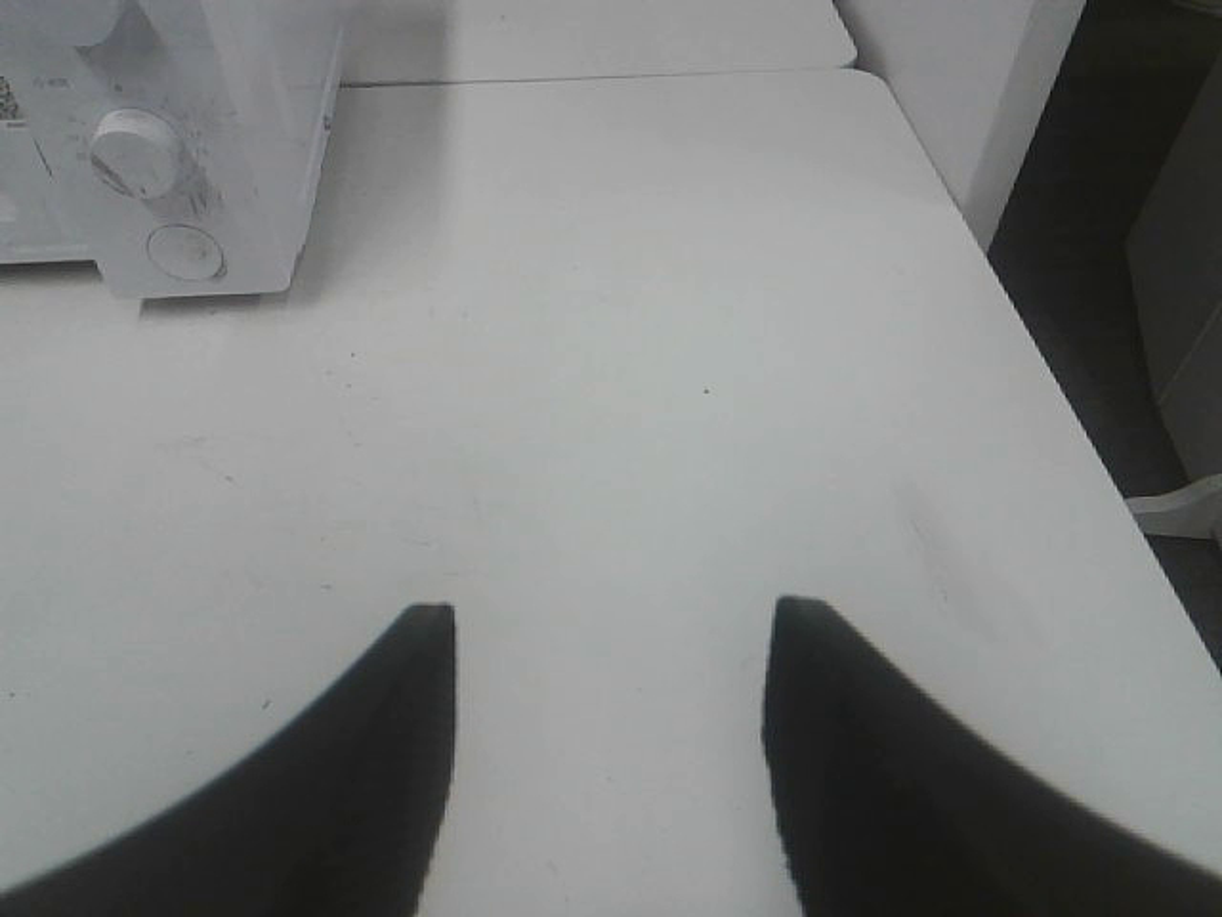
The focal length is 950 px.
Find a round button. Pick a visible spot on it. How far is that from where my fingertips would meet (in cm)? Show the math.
Where the fingertips would meet: at (613, 672), depth: about 12.0 cm
Round button: at (184, 253), depth: about 48.8 cm
Forward = object depth - fingertip depth = 48.8 - 12.0 = 36.8 cm
Right of the fingertips: about -21.7 cm
Down from the fingertips: about -11.8 cm
Total distance = sqrt(forward^2 + right^2 + down^2) = sqrt(36.8^2 + (-21.7)^2 + (-11.8)^2) = 44.3 cm
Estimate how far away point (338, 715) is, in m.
0.09
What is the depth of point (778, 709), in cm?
11.7
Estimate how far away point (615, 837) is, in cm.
34.2
